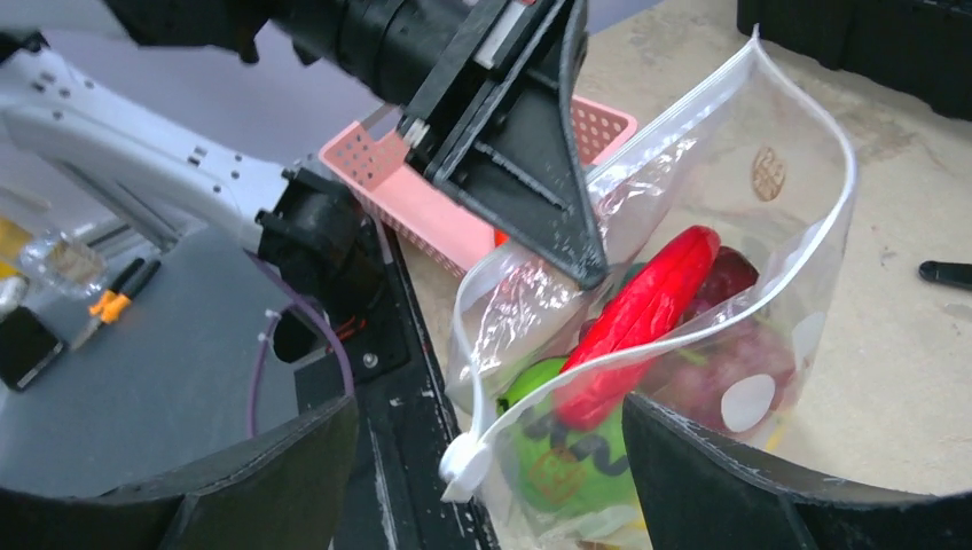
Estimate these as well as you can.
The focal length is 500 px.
Operator: What is the Euclidean distance from the gripper fingertips to the red chili at (642, 312)? Use centimetres. A rough figure will do.
Robot: ~9 cm
